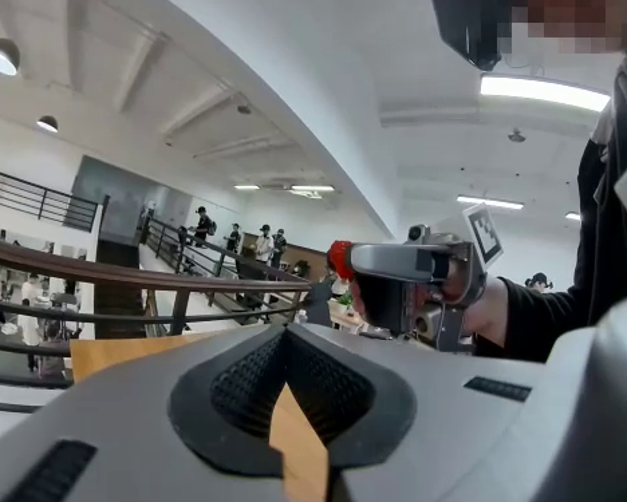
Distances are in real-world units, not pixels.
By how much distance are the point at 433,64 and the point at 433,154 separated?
56.93 inches

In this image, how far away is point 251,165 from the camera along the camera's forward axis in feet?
14.849

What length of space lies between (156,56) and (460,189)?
5354 mm

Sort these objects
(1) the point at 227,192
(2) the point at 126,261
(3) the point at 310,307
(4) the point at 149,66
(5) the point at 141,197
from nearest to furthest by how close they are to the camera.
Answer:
(3) the point at 310,307
(4) the point at 149,66
(2) the point at 126,261
(5) the point at 141,197
(1) the point at 227,192

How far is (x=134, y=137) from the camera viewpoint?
10.217 feet

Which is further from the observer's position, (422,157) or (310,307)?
(422,157)

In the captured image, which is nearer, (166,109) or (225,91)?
(225,91)

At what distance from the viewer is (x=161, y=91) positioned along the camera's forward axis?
2292mm

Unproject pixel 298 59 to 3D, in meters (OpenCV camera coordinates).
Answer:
(-0.056, -1.101, 0.874)

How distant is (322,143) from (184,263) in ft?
10.044

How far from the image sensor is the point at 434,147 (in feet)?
8.028

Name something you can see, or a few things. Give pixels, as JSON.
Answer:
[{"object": "ceiling", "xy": [196, 43]}]

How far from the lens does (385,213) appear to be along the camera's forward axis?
2.813 metres

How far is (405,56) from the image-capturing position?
1333mm

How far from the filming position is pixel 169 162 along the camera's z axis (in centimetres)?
403.1

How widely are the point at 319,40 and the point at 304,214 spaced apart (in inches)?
159.56

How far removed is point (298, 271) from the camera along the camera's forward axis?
4.981m

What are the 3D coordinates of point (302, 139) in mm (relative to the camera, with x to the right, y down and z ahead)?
(-61, -720, 1194)
